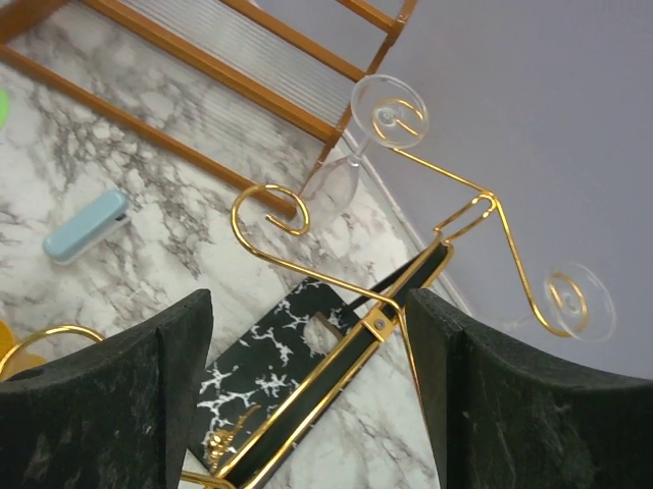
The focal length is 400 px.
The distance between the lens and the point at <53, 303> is 45.5 cm.
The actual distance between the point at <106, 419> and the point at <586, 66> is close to 51.4 cm.
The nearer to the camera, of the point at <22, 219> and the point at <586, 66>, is the point at <586, 66>.
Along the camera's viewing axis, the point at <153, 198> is 55.1 cm out.
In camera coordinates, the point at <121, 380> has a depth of 8.1 cm.
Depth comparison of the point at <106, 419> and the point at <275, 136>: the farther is the point at <275, 136>.
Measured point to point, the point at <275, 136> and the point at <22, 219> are 37.4 cm apart.
